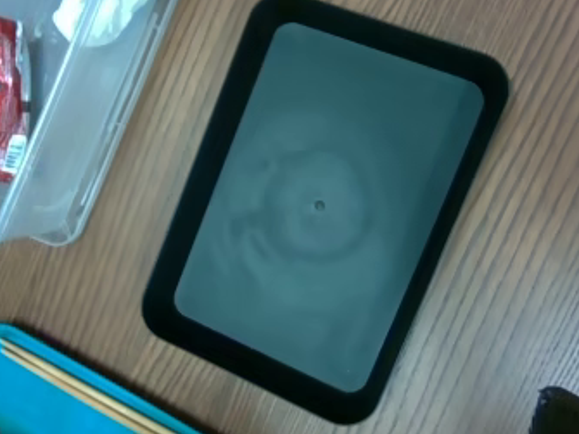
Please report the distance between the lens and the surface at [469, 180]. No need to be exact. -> 41 cm
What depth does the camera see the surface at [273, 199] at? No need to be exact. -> 44 cm
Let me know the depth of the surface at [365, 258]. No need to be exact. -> 43 cm
